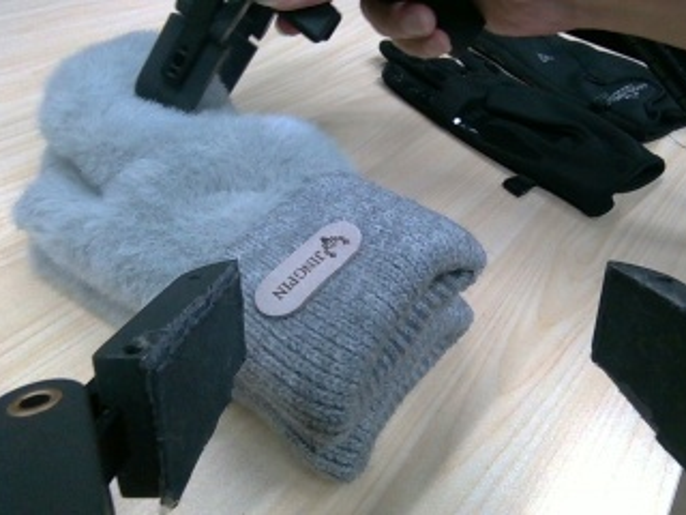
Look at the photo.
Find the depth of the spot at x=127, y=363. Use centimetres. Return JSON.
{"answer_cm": 6.6}
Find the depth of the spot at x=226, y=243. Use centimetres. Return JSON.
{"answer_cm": 16.5}
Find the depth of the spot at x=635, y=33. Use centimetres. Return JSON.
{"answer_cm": 18.8}
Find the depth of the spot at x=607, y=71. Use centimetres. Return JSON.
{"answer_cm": 35.9}
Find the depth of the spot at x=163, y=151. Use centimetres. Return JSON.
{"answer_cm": 19.0}
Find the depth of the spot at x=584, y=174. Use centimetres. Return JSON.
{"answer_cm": 26.1}
